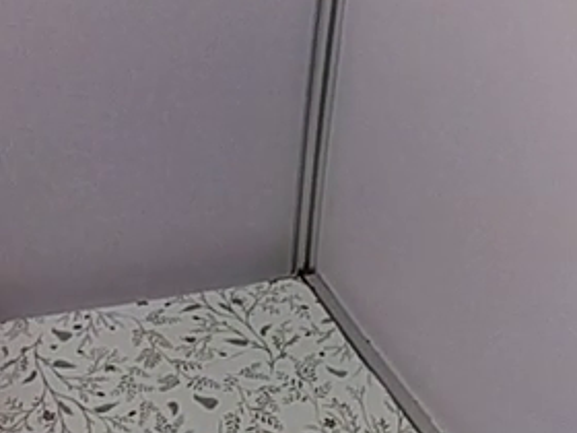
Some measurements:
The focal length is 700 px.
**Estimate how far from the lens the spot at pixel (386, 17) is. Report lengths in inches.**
31.1 in.

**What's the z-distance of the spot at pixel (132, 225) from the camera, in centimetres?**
97.4 cm.

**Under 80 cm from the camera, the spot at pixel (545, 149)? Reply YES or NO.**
YES.

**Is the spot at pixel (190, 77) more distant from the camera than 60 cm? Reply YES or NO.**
YES.

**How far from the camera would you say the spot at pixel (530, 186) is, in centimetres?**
58.5 cm.

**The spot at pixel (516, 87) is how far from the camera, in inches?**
23.2 in.

